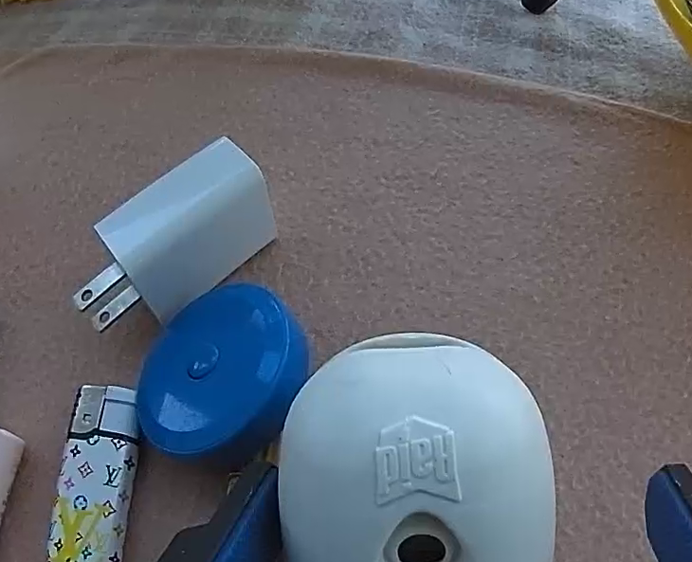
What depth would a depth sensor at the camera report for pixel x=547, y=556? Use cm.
approx. 9.3 centimeters
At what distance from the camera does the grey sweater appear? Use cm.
not in view
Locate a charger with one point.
x=189, y=227
